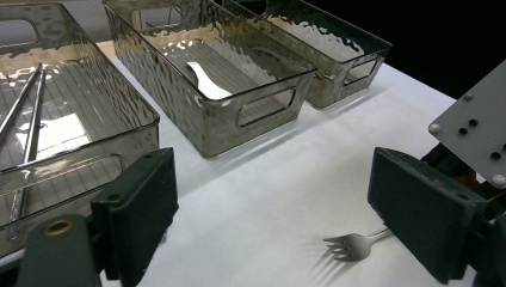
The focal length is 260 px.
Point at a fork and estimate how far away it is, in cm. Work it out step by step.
Location: (350, 245)
Edges: (357, 235), (362, 258)
Size in the image = sqrt((362 - 357)^2 + (258 - 235)^2) = 24 px
Real size: about 2.0 cm
Depth = focal length * real size / size in the image = 260 * 2.0 / 24 = 21.7 cm
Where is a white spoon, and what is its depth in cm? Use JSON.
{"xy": [215, 92], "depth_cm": 33.9}
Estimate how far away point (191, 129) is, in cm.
27.2
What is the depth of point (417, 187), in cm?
7.5
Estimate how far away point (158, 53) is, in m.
0.266
